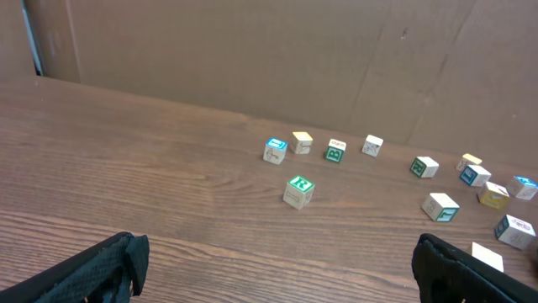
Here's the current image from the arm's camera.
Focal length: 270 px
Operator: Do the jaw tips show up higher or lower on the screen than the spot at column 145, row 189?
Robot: lower
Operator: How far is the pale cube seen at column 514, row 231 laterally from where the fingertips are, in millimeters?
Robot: 338 to the right
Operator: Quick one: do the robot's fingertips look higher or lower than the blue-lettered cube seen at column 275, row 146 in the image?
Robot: lower
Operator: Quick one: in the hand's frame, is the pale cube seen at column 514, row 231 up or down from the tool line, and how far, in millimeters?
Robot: 188 down
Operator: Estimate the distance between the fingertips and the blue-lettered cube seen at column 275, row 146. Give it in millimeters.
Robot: 357
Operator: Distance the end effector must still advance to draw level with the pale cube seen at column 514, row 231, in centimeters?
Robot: 21.7
